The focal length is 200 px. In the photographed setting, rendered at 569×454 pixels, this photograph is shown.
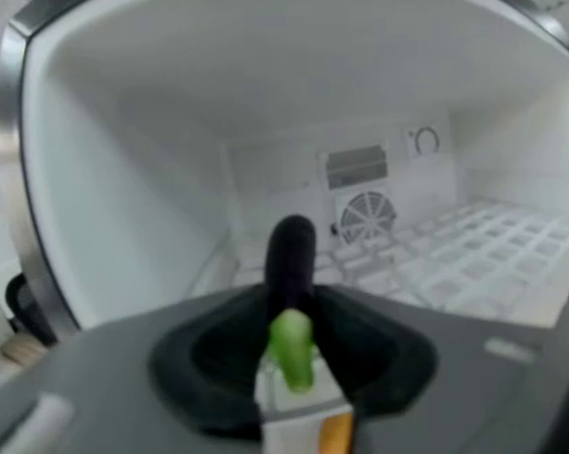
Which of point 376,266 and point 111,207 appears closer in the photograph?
point 111,207

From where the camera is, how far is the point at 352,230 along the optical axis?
26.0cm

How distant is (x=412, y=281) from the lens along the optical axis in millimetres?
142

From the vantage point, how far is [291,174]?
0.244 m

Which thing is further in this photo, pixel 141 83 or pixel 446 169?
pixel 446 169

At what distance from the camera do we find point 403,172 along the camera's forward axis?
255 millimetres

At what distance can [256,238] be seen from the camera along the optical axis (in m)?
0.261

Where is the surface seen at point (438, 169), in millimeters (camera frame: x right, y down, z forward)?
(236, -78, 257)

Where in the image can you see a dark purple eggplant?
(289, 251)

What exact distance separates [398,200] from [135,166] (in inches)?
11.61

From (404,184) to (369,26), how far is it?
25.4cm

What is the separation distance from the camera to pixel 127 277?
6.7 cm

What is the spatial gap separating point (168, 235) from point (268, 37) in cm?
10.1

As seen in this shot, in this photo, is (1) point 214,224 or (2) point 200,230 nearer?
(2) point 200,230

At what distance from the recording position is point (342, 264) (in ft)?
0.656

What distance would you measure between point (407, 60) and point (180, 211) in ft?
0.503

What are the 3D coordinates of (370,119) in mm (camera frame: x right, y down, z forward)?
(112, -134, 223)

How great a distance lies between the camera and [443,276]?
0.438 ft
